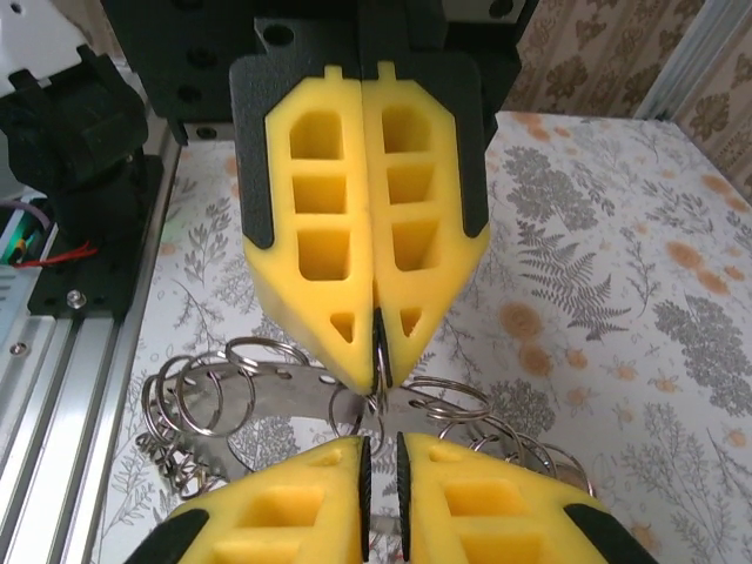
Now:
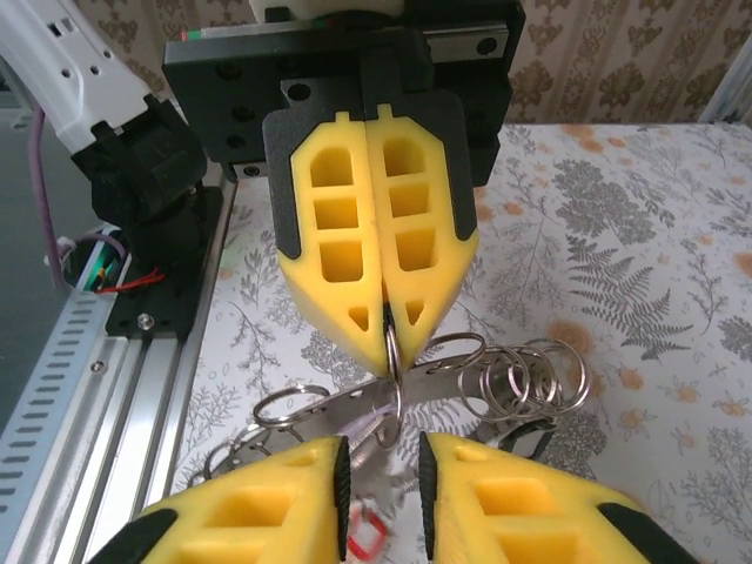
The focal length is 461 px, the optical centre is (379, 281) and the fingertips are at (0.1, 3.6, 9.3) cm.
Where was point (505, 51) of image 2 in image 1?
[520, 16]
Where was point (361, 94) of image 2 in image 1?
[357, 46]
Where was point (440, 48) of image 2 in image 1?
[450, 3]
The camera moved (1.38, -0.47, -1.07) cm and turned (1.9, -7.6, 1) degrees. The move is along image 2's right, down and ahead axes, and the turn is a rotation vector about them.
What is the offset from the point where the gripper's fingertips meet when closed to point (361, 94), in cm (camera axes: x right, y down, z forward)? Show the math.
Match in image 1: (357, 46)
Lens distortion: small
With the camera's turn undone = (357, 46) rotated by (-1.9, 7.6, -1) degrees = (414, 64)
Disparity in x = 414 - 361 = 53 px
Pixels from centre = 414 - 379 = 35 px
Depth = (focal length * move right - pixels from centre * move ahead) / disparity = (461 * 1.38 - 35 * (-1.07)) / 53 = (636.18 - (-37.45)) / 53 = 673.63 / 53 = 12.7 cm
Right of the camera = (x - centre x) * depth / focal length = (361 - 379) * 12.7 / 461 = -0.5 cm
Down from the camera = (y - centre y) * depth / focal length = (94 - 281) * 12.7 / 461 = -5.2 cm
From the fingertips = (right, down, depth) - fingertips = (-0.5, -5.2, 12.7) - (0.1, 3.6, 9.3) = (-0.6, -8.8, 3.4) cm
Between the fingers? no
